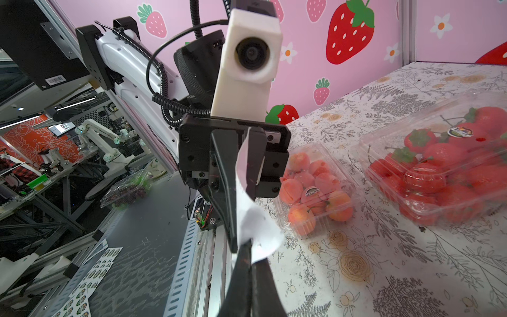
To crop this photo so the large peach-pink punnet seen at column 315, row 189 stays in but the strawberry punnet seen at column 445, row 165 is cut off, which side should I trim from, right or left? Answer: Right
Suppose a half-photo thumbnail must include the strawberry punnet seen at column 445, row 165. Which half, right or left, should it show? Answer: Right
